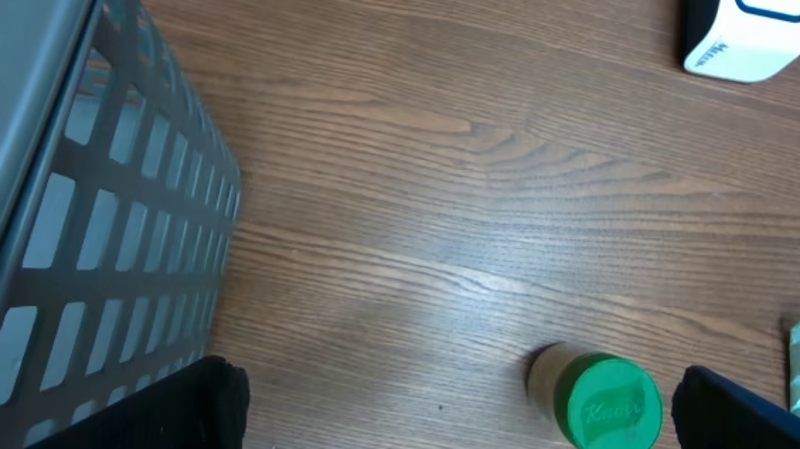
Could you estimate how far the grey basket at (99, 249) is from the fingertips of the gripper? 0.128m
